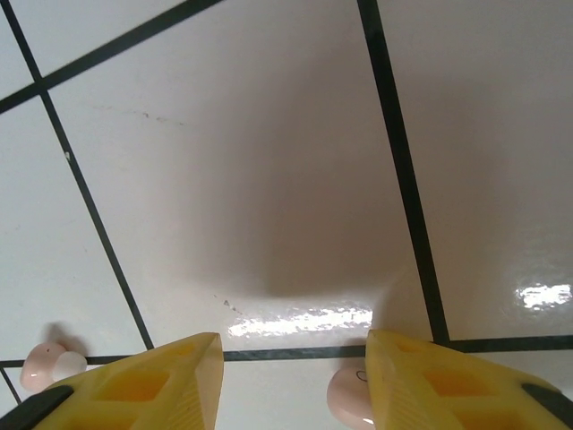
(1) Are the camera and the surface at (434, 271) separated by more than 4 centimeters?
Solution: yes
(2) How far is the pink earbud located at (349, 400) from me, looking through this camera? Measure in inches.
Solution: About 3.9 inches from the camera.
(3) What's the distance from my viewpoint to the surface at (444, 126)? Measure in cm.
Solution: The camera is 7.7 centimeters from the surface at (444, 126).
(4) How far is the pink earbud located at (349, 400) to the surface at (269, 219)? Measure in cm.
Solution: Looks like 5.5 centimeters.
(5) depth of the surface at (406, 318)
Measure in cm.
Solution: Somewhere near 9.3 centimeters.
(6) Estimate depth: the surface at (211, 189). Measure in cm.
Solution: Around 10.1 centimeters.
